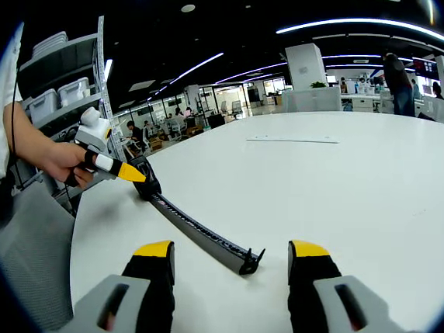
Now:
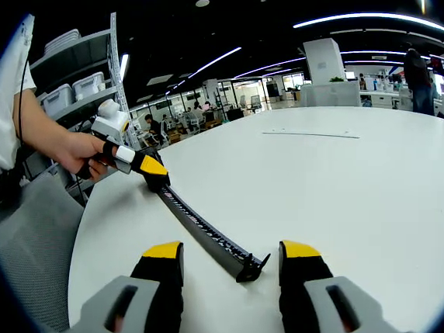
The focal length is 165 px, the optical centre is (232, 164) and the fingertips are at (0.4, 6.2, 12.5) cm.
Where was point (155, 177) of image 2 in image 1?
[145, 185]
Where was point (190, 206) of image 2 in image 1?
[185, 213]
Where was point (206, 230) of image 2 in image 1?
[204, 234]
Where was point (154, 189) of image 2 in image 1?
[146, 197]
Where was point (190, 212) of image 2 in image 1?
[186, 218]
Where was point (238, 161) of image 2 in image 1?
[226, 168]
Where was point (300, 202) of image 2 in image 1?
[288, 204]
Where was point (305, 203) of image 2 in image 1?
[292, 206]
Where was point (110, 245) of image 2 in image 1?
[108, 252]
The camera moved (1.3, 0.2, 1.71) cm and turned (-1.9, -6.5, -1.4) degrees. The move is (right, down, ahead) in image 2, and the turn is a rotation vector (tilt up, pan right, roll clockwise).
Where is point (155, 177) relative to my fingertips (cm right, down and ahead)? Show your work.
In image 1: (145, 185)
Lens distortion: too large to triangulate
Estimated depth ≈ 28.0 cm
Right of the camera ≈ -14.2 cm
Down from the camera ≈ 2.3 cm
From the fingertips = (right, down, depth) − fingertips = (-14.2, 2.3, 28.0) − (0.4, 6.2, 12.5) = (-14.6, -3.9, 15.5) cm
Would closing now pinch that exact spot? no
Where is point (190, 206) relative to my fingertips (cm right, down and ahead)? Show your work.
In image 1: (185, 213)
Lens distortion: too large to triangulate
Estimated depth ≈ 22.1 cm
Right of the camera ≈ -5.9 cm
Down from the camera ≈ 5.9 cm
From the fingertips = (right, down, depth) − fingertips = (-5.9, 5.9, 22.1) − (0.4, 6.2, 12.5) = (-6.3, -0.3, 9.6) cm
Would closing now pinch that exact spot? no
